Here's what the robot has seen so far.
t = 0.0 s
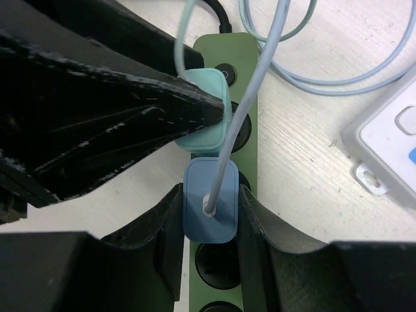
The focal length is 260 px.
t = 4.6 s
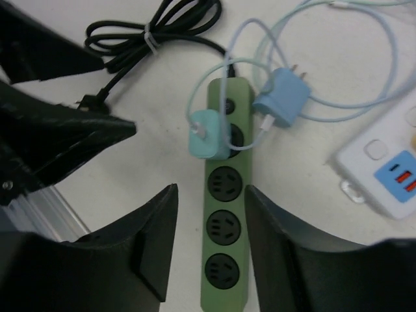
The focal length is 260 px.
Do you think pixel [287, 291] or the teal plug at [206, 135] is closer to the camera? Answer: Of pixel [287, 291] and the teal plug at [206, 135], the one in front from the camera's view is pixel [287, 291].
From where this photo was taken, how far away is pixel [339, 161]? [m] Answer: The depth at pixel [339, 161] is 0.231 m.
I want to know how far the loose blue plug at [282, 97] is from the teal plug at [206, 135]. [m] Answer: Taking depth into account, the loose blue plug at [282, 97] and the teal plug at [206, 135] are 0.082 m apart.
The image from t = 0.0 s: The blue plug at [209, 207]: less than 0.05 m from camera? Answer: No.
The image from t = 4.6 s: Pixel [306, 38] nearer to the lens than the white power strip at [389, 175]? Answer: No.
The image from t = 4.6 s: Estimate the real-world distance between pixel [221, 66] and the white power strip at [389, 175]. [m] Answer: A straight line from pixel [221, 66] to the white power strip at [389, 175] would be 0.198 m long.
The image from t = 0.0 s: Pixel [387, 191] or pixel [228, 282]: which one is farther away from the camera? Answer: Of pixel [387, 191] and pixel [228, 282], the more remote from the camera is pixel [387, 191].
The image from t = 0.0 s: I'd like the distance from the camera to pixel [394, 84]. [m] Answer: The z-distance from the camera to pixel [394, 84] is 0.177 m.
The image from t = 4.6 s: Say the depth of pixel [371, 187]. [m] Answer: Pixel [371, 187] is at a depth of 0.221 m.
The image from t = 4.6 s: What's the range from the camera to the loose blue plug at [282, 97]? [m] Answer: By my estimate, the loose blue plug at [282, 97] is 0.239 m from the camera.
